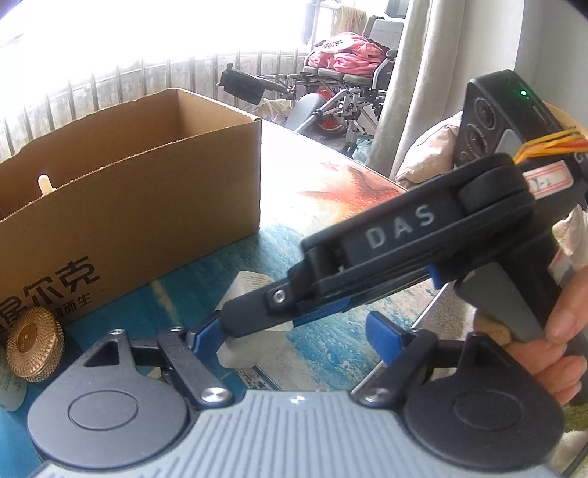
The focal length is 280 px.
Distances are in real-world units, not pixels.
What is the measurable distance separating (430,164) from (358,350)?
0.36 metres

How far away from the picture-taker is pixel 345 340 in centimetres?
19.1

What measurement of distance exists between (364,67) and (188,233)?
115.9 cm

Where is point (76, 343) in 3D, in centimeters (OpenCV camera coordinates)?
(-17.7, 7.7, 16.0)

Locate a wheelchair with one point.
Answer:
(330, 92)

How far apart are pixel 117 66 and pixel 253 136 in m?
1.62

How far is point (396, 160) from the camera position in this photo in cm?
105.0

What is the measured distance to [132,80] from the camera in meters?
1.18

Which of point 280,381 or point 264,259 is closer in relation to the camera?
point 280,381

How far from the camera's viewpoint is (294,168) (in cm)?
37.8

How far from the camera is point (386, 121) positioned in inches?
40.03

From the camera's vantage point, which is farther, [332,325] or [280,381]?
[332,325]

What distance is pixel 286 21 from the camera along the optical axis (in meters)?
1.34

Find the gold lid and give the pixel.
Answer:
[32, 343]

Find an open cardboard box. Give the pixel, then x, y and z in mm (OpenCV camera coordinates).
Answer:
(121, 206), at (-123, -30, 164)

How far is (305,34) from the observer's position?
1.42m

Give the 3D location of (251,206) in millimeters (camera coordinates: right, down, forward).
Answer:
(-40, -39, 249)

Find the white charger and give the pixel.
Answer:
(246, 349)

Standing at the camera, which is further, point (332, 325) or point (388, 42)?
point (388, 42)

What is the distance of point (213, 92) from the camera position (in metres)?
1.48

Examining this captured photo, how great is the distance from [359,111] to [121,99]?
136.0 centimetres
